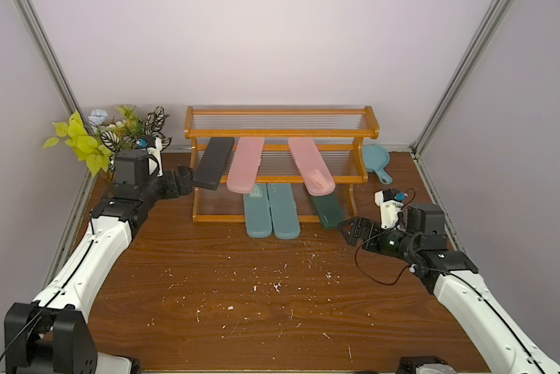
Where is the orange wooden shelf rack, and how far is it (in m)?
(308, 163), 0.960 m
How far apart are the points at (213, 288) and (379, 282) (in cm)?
42.1
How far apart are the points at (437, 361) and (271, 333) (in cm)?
35.1
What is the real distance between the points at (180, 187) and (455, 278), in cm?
54.6
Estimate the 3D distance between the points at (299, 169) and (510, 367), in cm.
61.5
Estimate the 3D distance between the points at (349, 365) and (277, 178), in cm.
48.1
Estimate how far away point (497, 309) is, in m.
0.491
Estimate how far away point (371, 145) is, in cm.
126.0
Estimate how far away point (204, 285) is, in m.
0.918
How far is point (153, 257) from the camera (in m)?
0.979
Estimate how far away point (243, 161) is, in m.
0.972
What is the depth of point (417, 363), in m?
0.650
